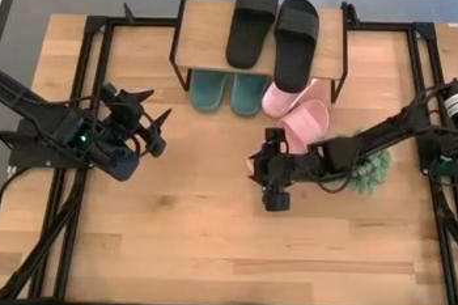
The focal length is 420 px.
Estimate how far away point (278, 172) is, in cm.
81.7
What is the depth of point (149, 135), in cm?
83.8
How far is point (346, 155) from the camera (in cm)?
80.0
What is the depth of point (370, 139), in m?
0.764
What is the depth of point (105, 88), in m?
0.859
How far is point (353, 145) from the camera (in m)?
0.793
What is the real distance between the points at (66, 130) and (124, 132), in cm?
11.5
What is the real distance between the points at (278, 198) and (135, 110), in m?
0.364
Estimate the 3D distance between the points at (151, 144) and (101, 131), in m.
0.109
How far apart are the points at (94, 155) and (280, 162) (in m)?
0.347
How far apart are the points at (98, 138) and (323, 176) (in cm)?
43.5
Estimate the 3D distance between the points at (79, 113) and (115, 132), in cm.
8.5
